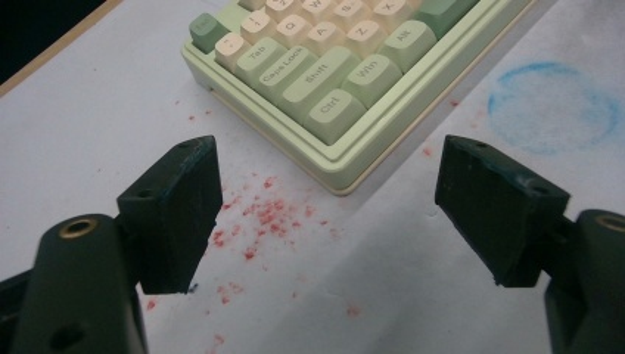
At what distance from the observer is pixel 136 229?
2.91 inches

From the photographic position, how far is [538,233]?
75mm

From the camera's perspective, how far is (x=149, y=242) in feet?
0.246

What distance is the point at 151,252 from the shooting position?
0.248 ft

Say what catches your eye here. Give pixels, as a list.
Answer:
- smudged blue ring (553,106)
